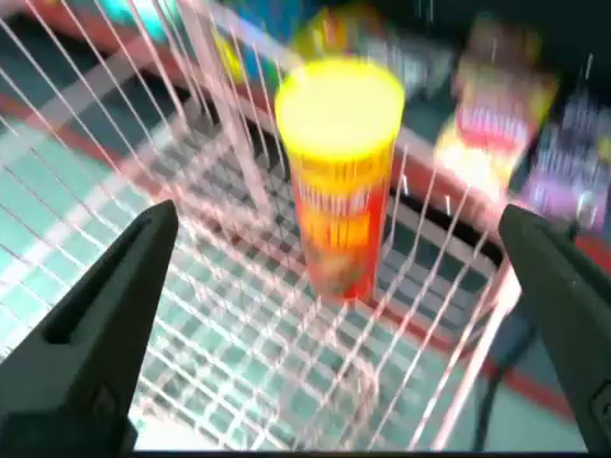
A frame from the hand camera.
extra camera distance the spot at (603, 60) compared to the can near (337, 178): 0.363 m.
depth to the spot at (498, 172): 0.541 m.
the spot at (550, 24) distance from viewpoint: 0.597 m.
depth offset the spot at (365, 45) relative to the spot at (589, 139): 0.091 m.
the spot at (420, 115) distance from lens: 0.615 m.
camera-to-spot at (420, 41) distance: 0.683 m.
